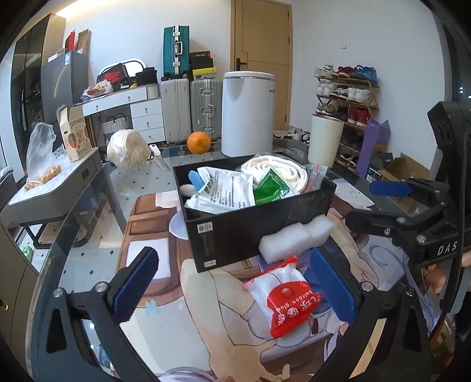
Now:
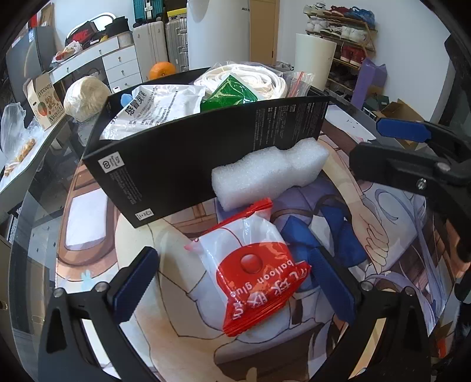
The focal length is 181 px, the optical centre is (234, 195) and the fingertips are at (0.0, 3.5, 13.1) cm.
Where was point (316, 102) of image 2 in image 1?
[327, 191]
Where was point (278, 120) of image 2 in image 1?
[303, 205]
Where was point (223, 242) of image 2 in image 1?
[270, 281]
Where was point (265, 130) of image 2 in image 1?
[295, 211]
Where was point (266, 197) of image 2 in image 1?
[294, 255]
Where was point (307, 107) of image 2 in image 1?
[321, 195]
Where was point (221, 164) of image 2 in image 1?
[267, 233]
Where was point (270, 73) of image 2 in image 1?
[296, 166]
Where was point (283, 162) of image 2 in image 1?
[305, 232]
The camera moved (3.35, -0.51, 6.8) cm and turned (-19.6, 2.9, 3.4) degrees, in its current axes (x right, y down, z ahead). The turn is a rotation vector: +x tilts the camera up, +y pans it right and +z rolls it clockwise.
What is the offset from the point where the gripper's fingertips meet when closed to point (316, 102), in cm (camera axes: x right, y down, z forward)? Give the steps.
In image 1: (327, 191)
Lens distortion: too large to triangulate
Depth: about 11.4 cm
Right of the camera: about 6.1 cm
Down from the camera: about -7.1 cm
Offset = (right, down, depth) - fingertips = (6.1, -7.1, 11.4) - (0.0, 3.5, 13.1) = (6.1, -10.6, -1.7) cm
If I closed now, would that point be between the fingertips? no
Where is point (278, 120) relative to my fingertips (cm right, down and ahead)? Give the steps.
In image 1: (303, 205)
Lens distortion: too large to triangulate
Depth: about 11.3 cm
Right of the camera: about 2.9 cm
Down from the camera: about -5.1 cm
Offset = (right, down, depth) - fingertips = (2.9, -5.1, 11.3) - (0.0, 3.5, 13.1) = (2.9, -8.6, -1.8) cm
If I closed now, would that point be between the fingertips? no
